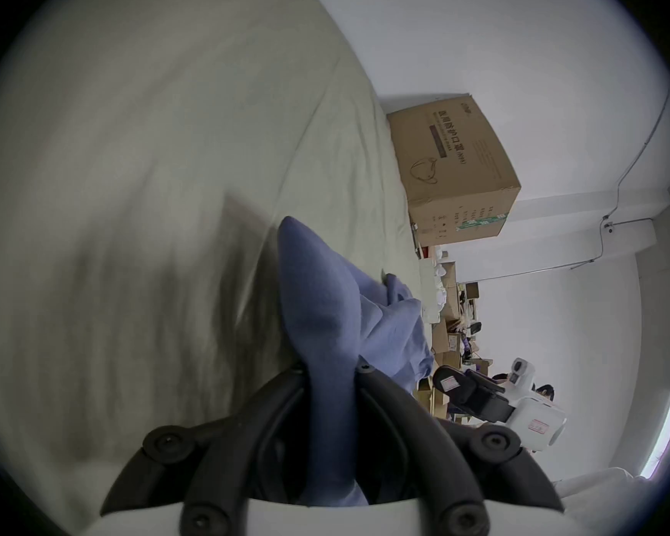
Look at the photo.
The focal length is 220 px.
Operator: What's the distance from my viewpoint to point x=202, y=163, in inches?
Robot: 3.1
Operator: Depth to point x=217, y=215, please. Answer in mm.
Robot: 87
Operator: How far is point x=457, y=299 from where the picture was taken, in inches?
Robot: 67.4
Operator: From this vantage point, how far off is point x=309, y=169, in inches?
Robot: 6.5
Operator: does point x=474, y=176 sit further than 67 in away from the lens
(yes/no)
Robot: No
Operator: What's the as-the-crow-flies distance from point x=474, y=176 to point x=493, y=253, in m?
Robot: 2.177
